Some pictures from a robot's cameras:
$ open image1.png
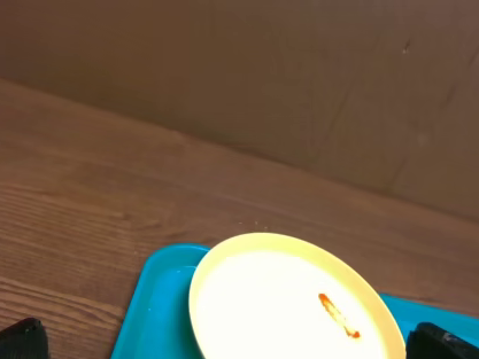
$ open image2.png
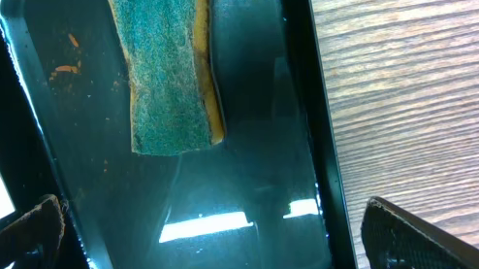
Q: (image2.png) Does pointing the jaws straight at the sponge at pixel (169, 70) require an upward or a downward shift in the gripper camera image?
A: Up in the wrist-cam view.
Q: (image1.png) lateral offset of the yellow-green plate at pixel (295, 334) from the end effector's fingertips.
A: 0.057m to the right.
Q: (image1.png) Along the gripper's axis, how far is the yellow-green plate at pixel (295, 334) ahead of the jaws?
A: That'd be 0.161m.
